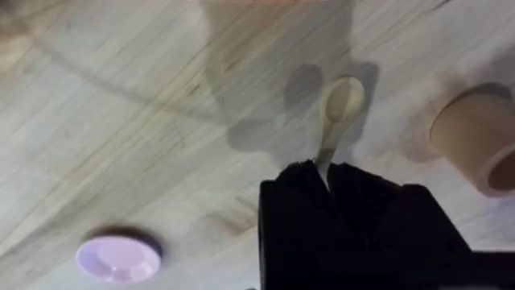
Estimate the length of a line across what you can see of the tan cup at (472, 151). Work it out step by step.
True size: about 6.6 cm
Edges: (472, 94), (472, 183)
Size in pixels = 183 - 94 = 89 px
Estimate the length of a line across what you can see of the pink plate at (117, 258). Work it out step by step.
True size: about 7.9 cm
Edges: (76, 259), (160, 259)
Size in pixels = 160 - 76 = 84 px
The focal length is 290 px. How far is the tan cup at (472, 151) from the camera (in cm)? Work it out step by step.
Distance = focal length * true size / size in pixels = 290 * 6.6 / 89 = 21.5 cm
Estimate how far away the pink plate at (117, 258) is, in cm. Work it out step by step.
Distance = focal length * true size / size in pixels = 290 * 7.9 / 84 = 27.3 cm
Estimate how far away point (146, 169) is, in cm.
23.9
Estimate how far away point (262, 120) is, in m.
0.221
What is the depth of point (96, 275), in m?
0.303
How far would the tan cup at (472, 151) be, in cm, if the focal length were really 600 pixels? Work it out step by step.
Distance = focal length * true size / size in pixels = 600 * 6.6 / 89 = 44.5 cm
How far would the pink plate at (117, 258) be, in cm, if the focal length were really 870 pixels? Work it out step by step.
Distance = focal length * true size / size in pixels = 870 * 7.9 / 84 = 81.8 cm
